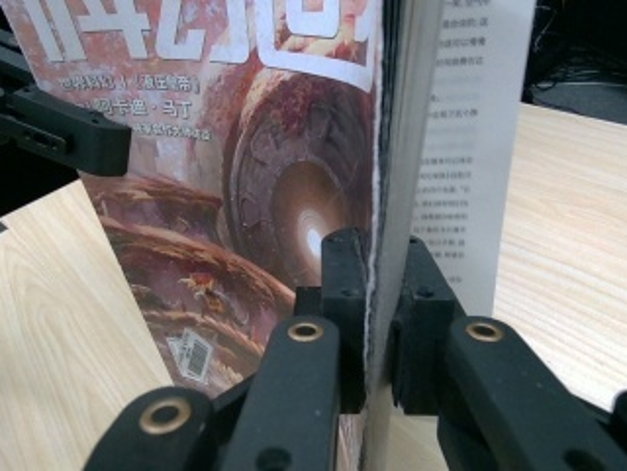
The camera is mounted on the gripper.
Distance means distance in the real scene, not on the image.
how far away is pixel x=314, y=228 from pixel x=32, y=413
About 0.262 m apart.
Distance of pixel x=312, y=195 from the lens?
It's about 0.127 m away.
Depth reading at pixel x=314, y=228?
Estimated at 0.135 m.
